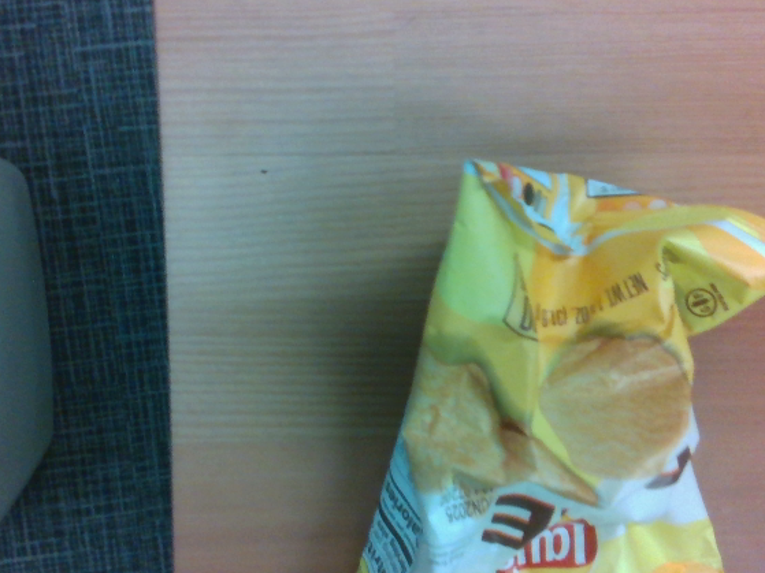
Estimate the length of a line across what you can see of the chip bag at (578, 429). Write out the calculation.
Real span ≈ 6.7 cm
Edge pixels: (411, 395), (693, 454)
Span in pixels = √((693 − 411)² + (454 − 395)²) = 288 px
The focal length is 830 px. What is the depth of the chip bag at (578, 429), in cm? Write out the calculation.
Depth = focal length × real span / span in pixels = 830 × 6.7 / 288 = 19.3 cm
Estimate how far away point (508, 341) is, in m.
0.179
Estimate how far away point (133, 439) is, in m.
0.671
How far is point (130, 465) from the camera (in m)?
0.673
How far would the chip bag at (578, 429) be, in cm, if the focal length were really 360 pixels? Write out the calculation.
Depth = focal length × real span / span in pixels = 360 × 6.7 / 288 = 8.4 cm
